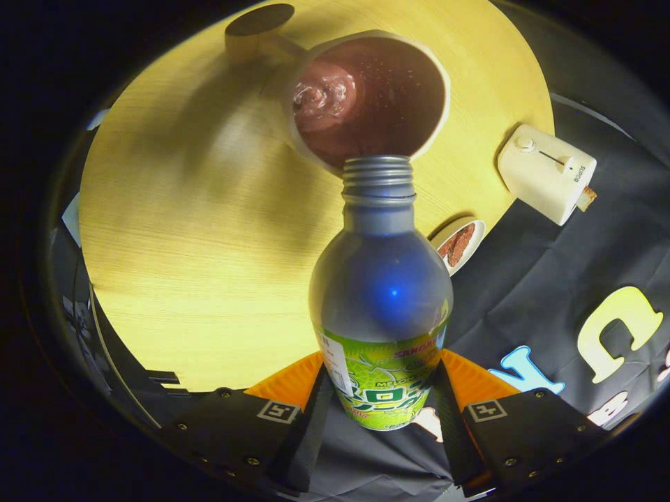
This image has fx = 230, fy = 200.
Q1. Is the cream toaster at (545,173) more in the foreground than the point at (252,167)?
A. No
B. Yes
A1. A. No

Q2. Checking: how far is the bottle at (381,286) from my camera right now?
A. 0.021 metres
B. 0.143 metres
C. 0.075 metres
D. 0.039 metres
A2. C. 0.075 metres

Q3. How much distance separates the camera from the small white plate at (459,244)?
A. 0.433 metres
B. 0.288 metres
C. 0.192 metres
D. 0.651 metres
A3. A. 0.433 metres

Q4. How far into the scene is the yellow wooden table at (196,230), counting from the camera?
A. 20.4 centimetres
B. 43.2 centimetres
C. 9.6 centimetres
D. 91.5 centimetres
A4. A. 20.4 centimetres

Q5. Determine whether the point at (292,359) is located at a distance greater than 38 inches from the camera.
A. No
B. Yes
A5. A. No

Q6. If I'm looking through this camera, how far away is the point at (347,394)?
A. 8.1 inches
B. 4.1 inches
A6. B. 4.1 inches

